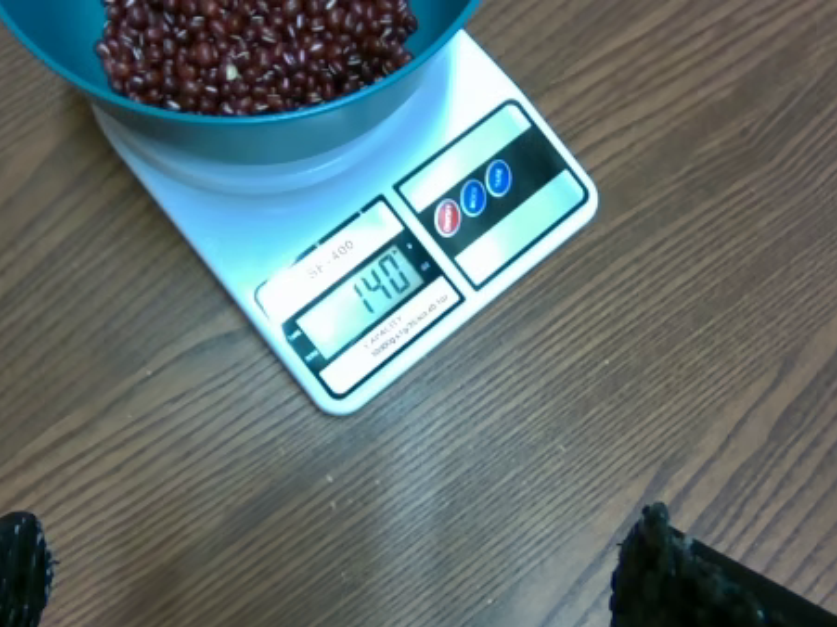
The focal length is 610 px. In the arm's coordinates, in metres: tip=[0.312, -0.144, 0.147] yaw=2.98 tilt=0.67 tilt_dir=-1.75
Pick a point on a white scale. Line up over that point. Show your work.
White scale: pixel (364, 242)
Going straight down, the gripper lands at: (335, 499)
Offset right in the image ≈ 0.011 m
Offset up in the image ≈ 0.102 m
Image right, in the arm's axes = (cos(yaw), sin(yaw)) = (cos(2.98), sin(2.98)) = (-0.987, 0.161)
Image up, in the arm's axes = (-sin(yaw), cos(yaw)) = (-0.161, -0.987)
Move = offset right × image right + offset up × image up = 0.011 × (-0.987, 0.161) + 0.102 × (-0.161, -0.987) = (-0.027, -0.099) m
Goal = tip + move = (0.312, -0.144) + (-0.027, -0.099) = (0.285, -0.243) m
Length of the move = √((-0.027)² + (-0.099)²) = 0.103 m
Lined up before the move (within 0.02 m)? 0.103 ≥ 0.02, so no
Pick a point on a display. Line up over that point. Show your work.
Display: pixel (364, 297)
Going straight down, the gripper lands at: (335, 499)
Offset right in the image ≈ 0.010 m
Offset up in the image ≈ 0.080 m
Image right, in the arm's axes = (cos(yaw), sin(yaw)) = (cos(2.98), sin(2.98)) = (-0.987, 0.161)
Image up, in the arm's axes = (-sin(yaw), cos(yaw)) = (-0.161, -0.987)
Move = offset right × image right + offset up × image up = 0.010 × (-0.987, 0.161) + 0.080 × (-0.161, -0.987) = (-0.023, -0.077) m
Goal = tip + move = (0.312, -0.144) + (-0.023, -0.077) = (0.289, -0.221) m
Length of the move = √((-0.023)² + (-0.077)²) = 0.080 m
Lined up before the move (within 0.02 m)? 0.080 ≥ 0.02, so no
